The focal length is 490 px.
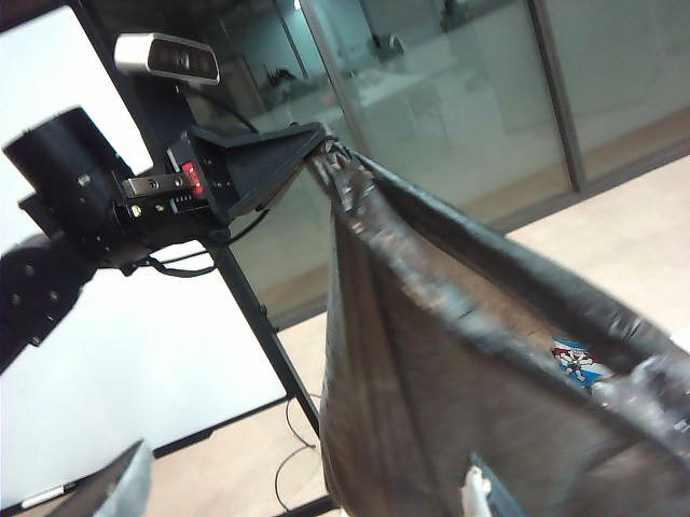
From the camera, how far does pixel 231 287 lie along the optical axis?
911 millimetres

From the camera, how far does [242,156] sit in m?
0.313

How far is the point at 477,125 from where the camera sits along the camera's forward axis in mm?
2730

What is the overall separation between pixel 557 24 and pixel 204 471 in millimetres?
2704

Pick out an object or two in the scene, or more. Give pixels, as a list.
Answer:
- black garbage bag (452, 357)

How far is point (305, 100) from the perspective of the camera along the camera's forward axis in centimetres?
275.9

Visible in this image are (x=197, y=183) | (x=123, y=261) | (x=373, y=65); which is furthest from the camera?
(x=373, y=65)

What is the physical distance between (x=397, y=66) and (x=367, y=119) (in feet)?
1.022

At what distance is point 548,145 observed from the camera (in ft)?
9.156

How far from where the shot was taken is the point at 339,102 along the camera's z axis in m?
2.727

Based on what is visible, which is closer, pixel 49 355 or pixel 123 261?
pixel 123 261

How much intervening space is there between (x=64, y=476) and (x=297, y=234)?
1922 millimetres

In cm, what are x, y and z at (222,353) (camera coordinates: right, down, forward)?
(-26.3, 19.9, 100.6)

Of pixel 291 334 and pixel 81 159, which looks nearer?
pixel 81 159

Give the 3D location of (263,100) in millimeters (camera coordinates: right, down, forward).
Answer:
(-498, -889, 2794)

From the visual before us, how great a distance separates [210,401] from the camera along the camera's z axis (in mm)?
1039

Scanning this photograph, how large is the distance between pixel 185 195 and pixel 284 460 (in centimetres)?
178.2

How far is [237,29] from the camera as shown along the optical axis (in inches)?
104.47
